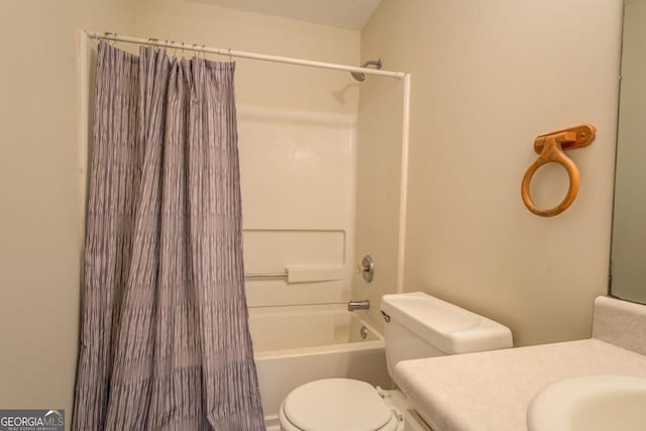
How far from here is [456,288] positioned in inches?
47.7

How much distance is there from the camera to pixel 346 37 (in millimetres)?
2217

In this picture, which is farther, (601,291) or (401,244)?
(401,244)

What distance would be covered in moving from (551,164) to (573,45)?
30 centimetres

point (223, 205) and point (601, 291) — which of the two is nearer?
point (601, 291)

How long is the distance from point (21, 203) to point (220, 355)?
0.88 meters

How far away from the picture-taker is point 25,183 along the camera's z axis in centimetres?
83

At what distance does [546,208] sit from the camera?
0.85 metres

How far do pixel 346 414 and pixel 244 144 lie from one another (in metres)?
1.66

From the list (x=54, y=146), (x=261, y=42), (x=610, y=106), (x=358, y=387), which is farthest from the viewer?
(x=261, y=42)

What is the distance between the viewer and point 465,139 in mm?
1167

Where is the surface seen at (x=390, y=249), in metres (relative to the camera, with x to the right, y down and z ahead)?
(0.39, 0.20, 1.73)

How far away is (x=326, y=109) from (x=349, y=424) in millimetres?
1895

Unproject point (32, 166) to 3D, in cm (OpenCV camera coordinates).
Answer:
(-83, -14, 86)

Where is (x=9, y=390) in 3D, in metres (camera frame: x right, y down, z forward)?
(-0.83, 0.46, 0.79)

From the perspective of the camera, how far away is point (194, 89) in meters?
1.30

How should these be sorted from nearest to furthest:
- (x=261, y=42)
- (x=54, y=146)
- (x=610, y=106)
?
(x=610, y=106) < (x=54, y=146) < (x=261, y=42)

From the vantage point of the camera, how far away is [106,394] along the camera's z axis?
3.95 feet

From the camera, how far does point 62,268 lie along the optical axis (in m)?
1.04

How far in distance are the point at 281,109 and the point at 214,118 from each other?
871 millimetres

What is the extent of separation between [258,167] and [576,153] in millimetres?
1713

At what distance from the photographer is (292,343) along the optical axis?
210 cm

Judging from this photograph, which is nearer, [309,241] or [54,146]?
[54,146]
